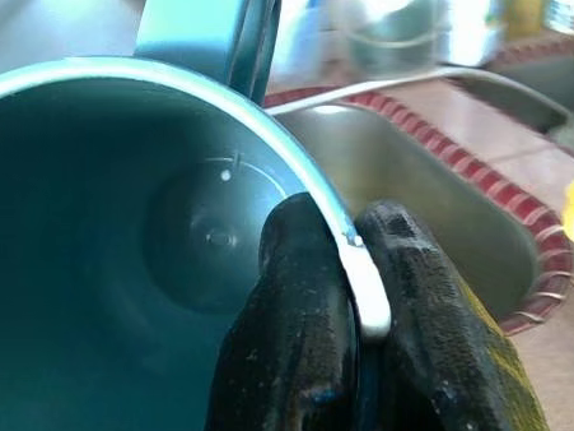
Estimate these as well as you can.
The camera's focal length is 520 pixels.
- From where the camera is, is pixel column 281, row 272 the more distant one compared to the teal mug at column 89, row 260? Answer yes or no.
- no
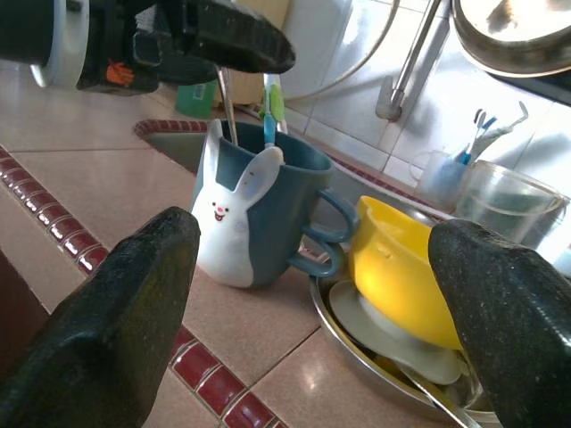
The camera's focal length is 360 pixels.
- From where the camera is, is pixel column 412, row 170 the more distant one compared to the green toothbrush at column 269, row 107? Answer yes or no.
- yes
